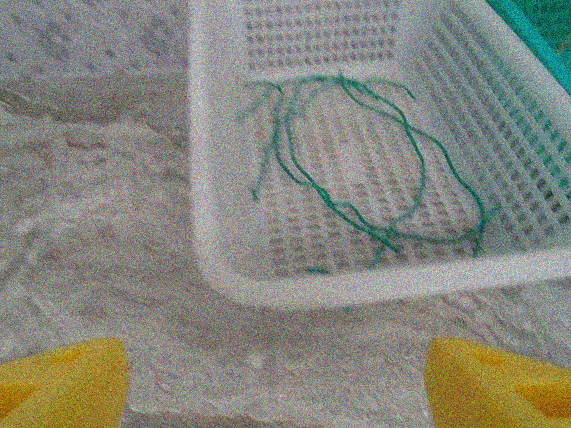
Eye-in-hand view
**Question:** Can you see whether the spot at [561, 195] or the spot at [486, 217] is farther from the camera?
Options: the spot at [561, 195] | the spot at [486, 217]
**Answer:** the spot at [486, 217]

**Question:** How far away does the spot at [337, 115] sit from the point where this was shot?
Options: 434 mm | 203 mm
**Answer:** 434 mm

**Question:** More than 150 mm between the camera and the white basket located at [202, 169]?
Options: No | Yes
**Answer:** Yes

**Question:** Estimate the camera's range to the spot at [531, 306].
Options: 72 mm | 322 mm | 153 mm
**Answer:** 322 mm

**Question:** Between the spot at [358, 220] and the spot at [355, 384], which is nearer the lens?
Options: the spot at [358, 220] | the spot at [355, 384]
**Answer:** the spot at [355, 384]

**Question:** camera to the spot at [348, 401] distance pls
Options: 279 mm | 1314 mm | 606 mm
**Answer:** 279 mm

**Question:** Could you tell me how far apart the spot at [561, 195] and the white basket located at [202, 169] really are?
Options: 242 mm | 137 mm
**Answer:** 242 mm

